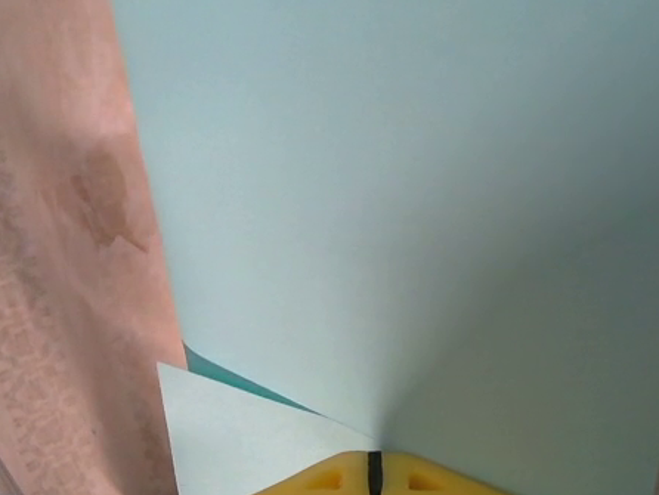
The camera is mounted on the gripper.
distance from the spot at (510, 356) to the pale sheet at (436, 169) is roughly 2.4 cm
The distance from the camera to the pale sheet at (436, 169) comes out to 7.0 cm.
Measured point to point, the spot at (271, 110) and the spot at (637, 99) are 5.8 cm apart.
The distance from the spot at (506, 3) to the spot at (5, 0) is 17.0 cm.
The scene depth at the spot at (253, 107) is 9.7 cm.
